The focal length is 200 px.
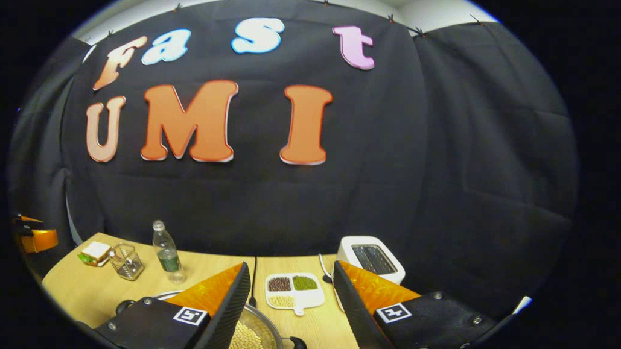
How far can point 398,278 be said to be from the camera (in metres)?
0.323

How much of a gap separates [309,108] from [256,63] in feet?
0.767

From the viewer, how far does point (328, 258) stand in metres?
0.617

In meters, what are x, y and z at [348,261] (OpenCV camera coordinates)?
(0.093, 0.226, 0.398)

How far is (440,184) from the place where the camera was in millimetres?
613

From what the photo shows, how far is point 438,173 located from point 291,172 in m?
0.549

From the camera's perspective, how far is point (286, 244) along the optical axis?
60.7cm

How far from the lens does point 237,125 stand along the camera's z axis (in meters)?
0.501

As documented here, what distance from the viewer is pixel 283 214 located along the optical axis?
1.906ft

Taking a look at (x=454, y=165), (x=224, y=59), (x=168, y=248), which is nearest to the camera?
(x=168, y=248)

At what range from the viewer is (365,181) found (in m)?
0.619

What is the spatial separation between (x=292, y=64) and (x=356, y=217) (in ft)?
1.977

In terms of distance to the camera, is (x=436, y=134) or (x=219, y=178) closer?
(x=219, y=178)

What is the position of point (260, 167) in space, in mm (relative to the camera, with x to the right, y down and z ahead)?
(-142, -24, 537)

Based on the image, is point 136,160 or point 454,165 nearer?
point 136,160

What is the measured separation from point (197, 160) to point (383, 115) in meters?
0.612

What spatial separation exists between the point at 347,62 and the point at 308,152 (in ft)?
1.246

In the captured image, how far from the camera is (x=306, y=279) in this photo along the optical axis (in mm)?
487

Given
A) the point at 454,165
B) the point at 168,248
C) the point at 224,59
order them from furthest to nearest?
the point at 454,165 > the point at 224,59 > the point at 168,248

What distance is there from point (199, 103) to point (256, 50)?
0.263 metres

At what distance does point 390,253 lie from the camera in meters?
0.426

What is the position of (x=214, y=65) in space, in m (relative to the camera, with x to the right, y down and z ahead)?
(-0.282, -0.390, 0.453)
